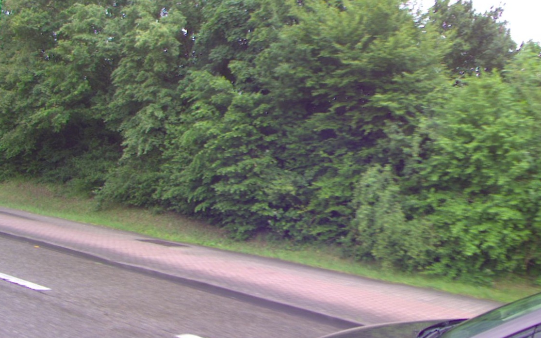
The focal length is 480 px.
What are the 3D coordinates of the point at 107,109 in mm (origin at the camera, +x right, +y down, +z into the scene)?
(-7661, -2633, 23647)

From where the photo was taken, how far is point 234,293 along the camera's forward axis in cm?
882

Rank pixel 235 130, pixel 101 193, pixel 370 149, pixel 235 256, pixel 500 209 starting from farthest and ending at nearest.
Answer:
1. pixel 101 193
2. pixel 235 130
3. pixel 370 149
4. pixel 235 256
5. pixel 500 209

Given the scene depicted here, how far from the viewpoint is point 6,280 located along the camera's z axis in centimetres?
793

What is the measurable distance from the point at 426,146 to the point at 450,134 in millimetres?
2464

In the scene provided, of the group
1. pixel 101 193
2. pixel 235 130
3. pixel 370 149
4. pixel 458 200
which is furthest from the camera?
pixel 101 193

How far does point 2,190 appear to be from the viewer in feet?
98.4

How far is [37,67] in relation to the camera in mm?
24833

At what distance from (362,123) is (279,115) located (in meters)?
3.26

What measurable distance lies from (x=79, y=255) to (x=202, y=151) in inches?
341

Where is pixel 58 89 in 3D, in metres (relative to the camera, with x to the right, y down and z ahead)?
(-9.74, -3.48, 23.40)

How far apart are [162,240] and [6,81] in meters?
13.0

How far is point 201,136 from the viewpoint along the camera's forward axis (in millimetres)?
18783

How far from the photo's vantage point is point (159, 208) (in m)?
22.7

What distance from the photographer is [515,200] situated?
12595 millimetres

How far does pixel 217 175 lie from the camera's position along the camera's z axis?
18164mm

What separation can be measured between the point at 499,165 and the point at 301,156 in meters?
7.00

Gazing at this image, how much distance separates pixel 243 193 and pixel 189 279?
7.76 meters

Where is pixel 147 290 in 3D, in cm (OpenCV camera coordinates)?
(-217, 206, 845)

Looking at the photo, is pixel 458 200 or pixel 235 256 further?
pixel 235 256

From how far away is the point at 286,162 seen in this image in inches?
732

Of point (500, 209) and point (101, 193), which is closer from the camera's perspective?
point (500, 209)
